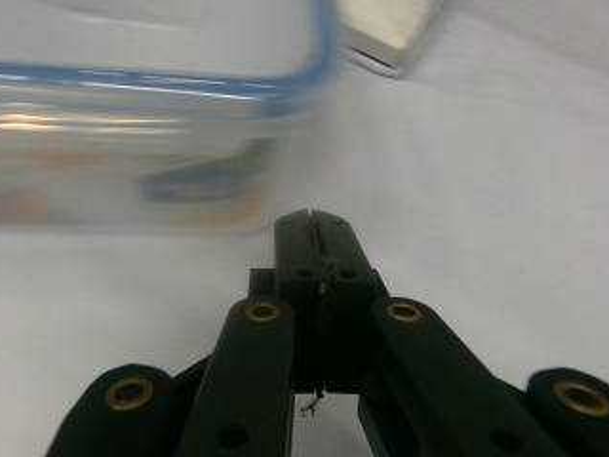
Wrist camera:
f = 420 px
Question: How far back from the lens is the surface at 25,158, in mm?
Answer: It's roughly 142 millimeters from the lens.

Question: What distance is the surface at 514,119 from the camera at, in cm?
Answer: It's roughly 19.9 centimeters from the lens.

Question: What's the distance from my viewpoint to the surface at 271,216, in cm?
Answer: I'd say 14.7 centimeters.

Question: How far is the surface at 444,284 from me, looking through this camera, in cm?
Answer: About 14.9 centimeters.

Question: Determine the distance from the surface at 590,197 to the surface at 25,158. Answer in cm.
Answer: Roughly 22.5 centimeters.

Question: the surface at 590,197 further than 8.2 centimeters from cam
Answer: yes

